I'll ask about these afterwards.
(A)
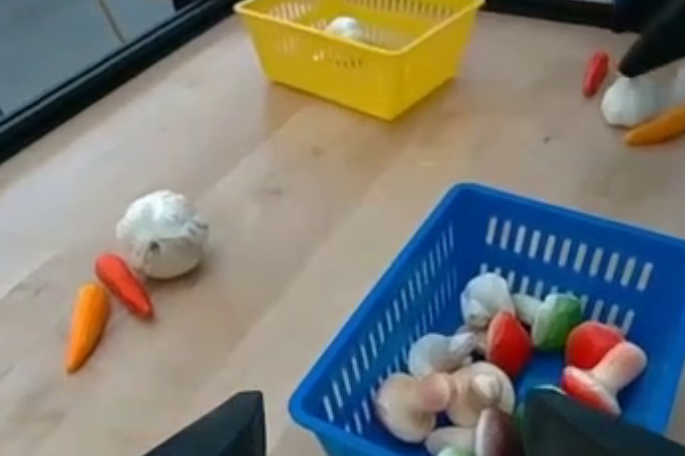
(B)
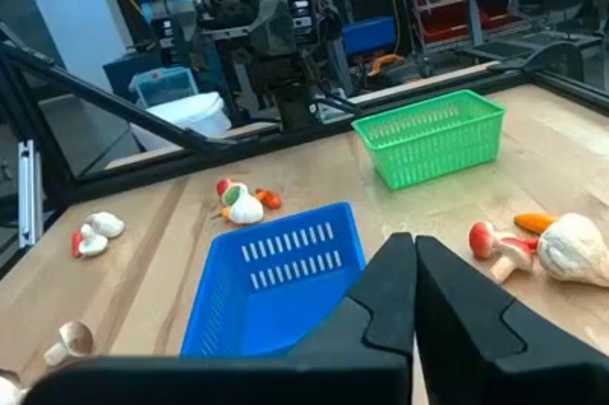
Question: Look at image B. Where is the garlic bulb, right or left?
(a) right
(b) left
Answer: a

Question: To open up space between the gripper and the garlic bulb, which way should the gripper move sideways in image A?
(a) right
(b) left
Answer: a

